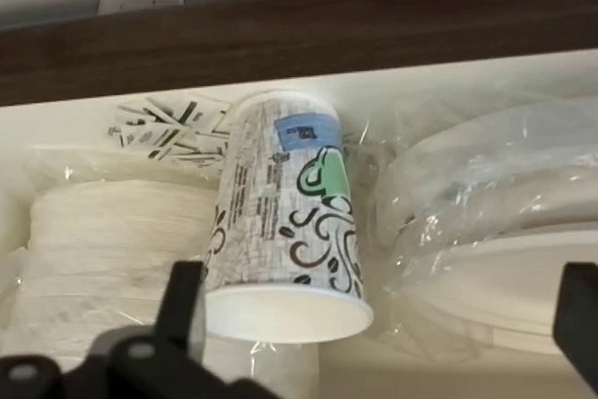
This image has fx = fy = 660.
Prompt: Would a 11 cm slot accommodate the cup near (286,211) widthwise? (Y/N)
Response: Y.

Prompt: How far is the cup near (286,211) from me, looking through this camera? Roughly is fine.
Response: 30 cm.

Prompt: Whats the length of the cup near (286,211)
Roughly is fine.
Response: 13 cm.

